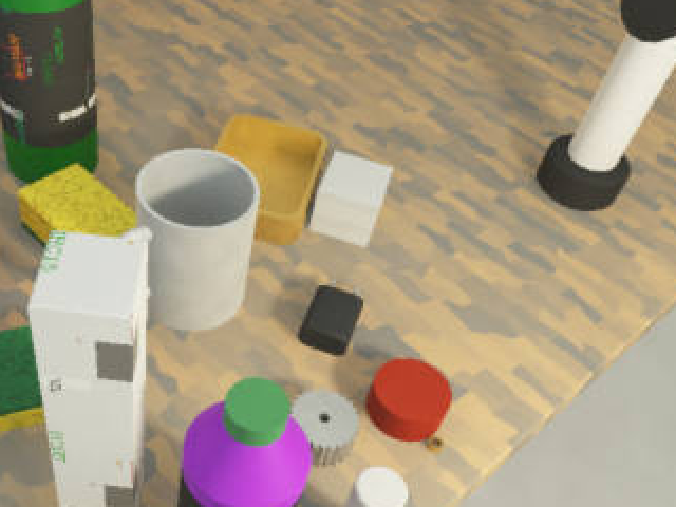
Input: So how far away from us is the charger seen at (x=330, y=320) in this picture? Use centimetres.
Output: 55.1
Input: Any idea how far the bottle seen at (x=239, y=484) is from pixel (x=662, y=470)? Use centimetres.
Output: 139.0
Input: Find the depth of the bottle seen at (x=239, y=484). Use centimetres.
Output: 35.6
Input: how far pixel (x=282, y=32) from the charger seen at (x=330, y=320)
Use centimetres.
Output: 41.5
